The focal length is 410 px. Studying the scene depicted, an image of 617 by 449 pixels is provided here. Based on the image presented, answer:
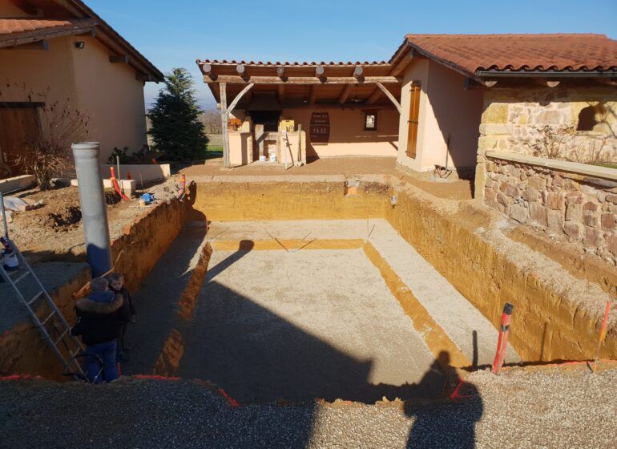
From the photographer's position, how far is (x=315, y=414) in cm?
354

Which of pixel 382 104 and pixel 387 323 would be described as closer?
pixel 387 323

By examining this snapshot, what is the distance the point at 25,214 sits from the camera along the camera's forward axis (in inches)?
307

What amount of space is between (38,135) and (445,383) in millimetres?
11021

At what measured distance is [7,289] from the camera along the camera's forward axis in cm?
488

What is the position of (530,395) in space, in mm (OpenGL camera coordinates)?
(2084, -1609, -3838)

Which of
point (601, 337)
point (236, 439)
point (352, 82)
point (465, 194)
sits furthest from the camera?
point (352, 82)

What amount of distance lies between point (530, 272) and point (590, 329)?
1.37 meters

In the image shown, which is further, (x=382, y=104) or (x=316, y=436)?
(x=382, y=104)

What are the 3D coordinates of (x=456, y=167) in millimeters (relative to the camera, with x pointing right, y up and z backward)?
(4563, 1768, -12594)

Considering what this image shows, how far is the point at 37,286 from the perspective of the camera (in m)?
4.90

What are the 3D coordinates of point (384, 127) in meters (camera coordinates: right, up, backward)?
(3.75, 4.82, -20.22)

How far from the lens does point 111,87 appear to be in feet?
49.0

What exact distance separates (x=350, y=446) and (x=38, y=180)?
32.6 feet

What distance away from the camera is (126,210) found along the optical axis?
952 cm

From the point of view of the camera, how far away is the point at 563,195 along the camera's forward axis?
6352mm

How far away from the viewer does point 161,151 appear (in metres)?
20.0

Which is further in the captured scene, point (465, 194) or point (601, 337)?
point (465, 194)

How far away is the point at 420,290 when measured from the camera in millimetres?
8453

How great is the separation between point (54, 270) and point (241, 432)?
3809 millimetres

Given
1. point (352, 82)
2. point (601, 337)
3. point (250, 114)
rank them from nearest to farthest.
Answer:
point (601, 337), point (352, 82), point (250, 114)

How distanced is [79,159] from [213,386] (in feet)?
10.8

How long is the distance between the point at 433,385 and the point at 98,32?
13815 mm
